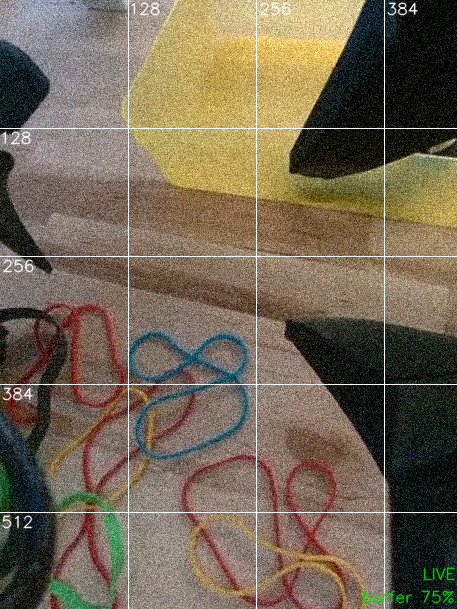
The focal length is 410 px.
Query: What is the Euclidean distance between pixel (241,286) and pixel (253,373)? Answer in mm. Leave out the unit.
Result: 56
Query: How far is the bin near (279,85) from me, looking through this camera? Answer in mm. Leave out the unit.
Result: 321
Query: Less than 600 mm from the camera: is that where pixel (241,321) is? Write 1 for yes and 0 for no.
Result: 1
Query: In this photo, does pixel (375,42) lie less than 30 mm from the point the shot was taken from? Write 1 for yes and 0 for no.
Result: 0
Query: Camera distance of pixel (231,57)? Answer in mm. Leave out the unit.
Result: 341
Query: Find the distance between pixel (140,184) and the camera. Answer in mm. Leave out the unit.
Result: 304
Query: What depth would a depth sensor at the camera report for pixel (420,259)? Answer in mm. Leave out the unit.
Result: 249
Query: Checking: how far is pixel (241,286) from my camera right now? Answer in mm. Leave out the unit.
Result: 260
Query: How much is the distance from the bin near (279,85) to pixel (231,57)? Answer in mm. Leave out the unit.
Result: 56
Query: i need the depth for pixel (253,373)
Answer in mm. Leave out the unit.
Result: 238
